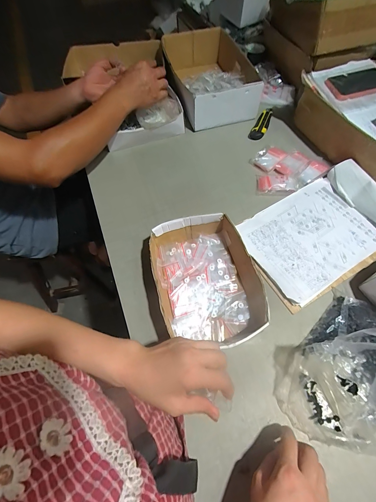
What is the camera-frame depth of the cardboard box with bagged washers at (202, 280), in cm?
48.2
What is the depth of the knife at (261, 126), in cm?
74.5
